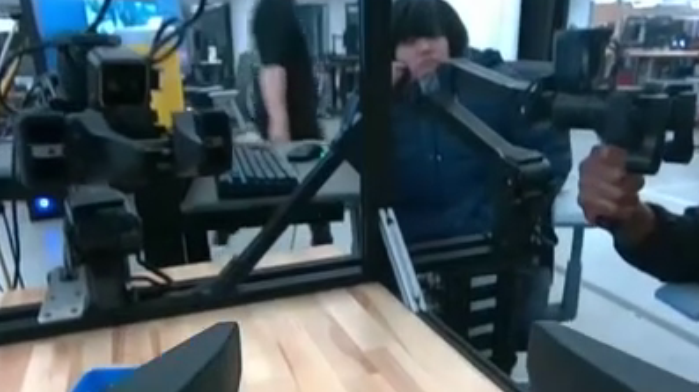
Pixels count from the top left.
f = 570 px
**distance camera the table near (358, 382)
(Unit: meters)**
Approximately 0.559 m

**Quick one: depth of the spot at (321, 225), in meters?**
Approximately 1.002 m

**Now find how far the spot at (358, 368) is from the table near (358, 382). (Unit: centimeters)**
Approximately 2.7 cm

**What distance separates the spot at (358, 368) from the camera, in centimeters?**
Approximately 58.5 cm

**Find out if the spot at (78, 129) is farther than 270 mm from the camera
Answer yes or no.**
Yes

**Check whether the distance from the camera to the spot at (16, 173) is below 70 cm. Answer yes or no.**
Yes

